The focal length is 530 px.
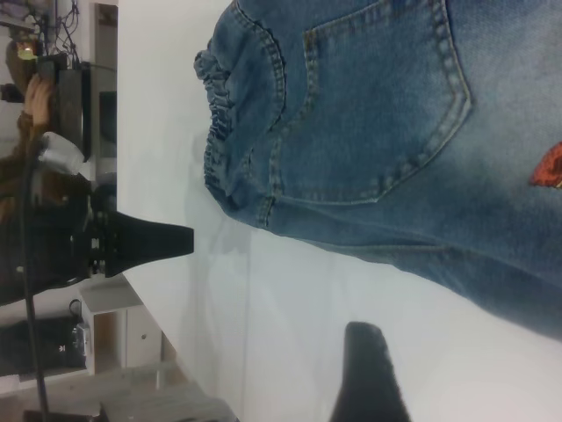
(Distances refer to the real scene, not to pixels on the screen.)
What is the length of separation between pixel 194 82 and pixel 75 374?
9.756 ft

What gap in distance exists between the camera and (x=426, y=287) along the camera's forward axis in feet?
0.976

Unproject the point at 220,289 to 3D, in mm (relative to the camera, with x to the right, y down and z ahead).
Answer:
(-57, 76, 547)

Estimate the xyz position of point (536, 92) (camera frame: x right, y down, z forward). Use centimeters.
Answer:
(10.3, -4.9, 21.4)

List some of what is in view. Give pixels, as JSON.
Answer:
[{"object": "back pocket", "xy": [385, 105]}]

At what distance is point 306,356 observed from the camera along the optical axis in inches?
16.35

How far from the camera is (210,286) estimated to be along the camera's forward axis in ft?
1.875

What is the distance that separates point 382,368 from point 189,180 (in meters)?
0.515

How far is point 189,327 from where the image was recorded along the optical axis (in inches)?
25.08

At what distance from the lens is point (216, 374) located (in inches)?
22.67

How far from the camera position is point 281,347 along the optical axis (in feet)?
1.469

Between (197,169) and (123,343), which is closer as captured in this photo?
(197,169)

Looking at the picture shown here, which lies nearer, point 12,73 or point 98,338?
point 12,73

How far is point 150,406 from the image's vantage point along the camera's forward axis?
1372 mm

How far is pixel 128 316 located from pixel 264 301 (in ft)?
9.496

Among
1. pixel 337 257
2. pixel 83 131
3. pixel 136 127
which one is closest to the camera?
pixel 337 257

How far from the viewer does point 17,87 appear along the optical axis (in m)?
2.338

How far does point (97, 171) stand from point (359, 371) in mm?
1564
